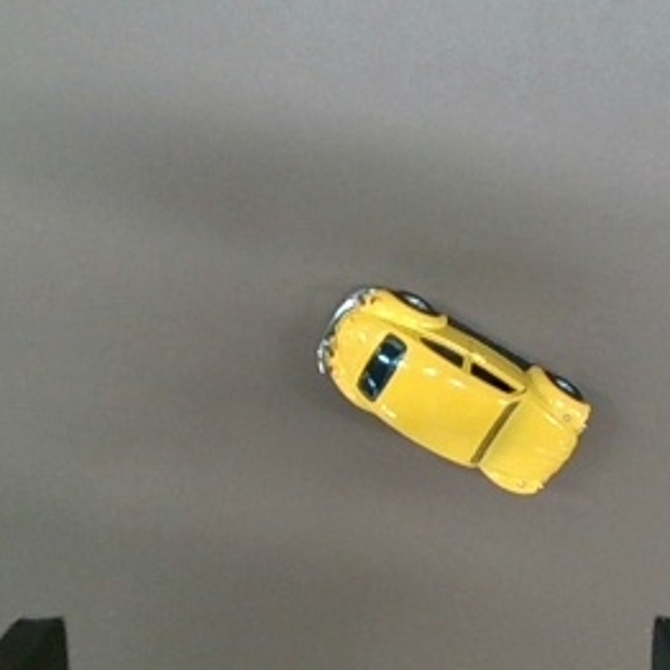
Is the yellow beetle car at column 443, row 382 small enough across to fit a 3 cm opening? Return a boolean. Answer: false
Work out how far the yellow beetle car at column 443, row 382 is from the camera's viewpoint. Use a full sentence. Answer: The z-distance from the camera to the yellow beetle car at column 443, row 382 is 36.7 cm.
